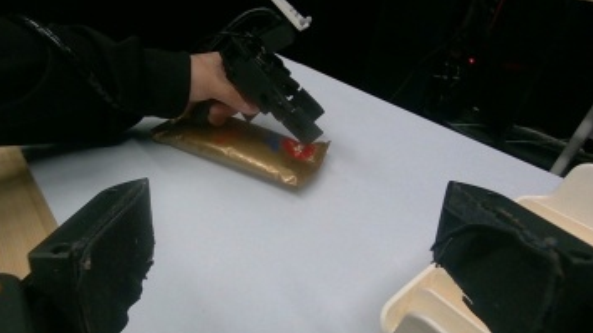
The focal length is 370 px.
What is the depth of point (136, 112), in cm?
39.7
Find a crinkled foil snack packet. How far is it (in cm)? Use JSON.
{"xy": [238, 144], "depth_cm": 40.8}
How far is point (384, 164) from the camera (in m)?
0.435
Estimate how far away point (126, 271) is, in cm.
7.9
